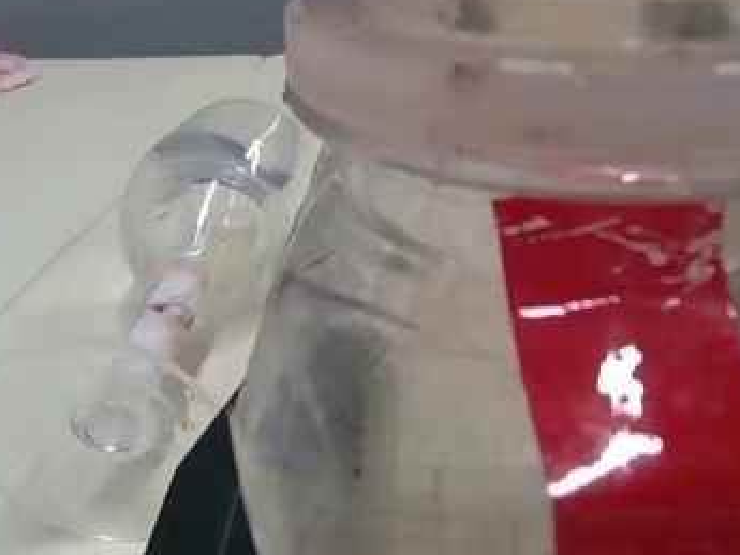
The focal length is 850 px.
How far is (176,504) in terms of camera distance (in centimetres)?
7.1

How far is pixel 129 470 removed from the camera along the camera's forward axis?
10.48 inches

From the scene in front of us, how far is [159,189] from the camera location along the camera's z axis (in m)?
0.330

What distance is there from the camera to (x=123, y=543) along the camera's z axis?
0.802 feet

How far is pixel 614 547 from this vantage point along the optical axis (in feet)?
0.207

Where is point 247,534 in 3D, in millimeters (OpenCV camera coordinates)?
(-9, 20, 67)

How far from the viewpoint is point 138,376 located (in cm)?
25.4

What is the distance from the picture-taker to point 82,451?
276 millimetres

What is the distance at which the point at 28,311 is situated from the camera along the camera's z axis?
1.177 ft

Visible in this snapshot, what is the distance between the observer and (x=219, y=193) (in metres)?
0.328
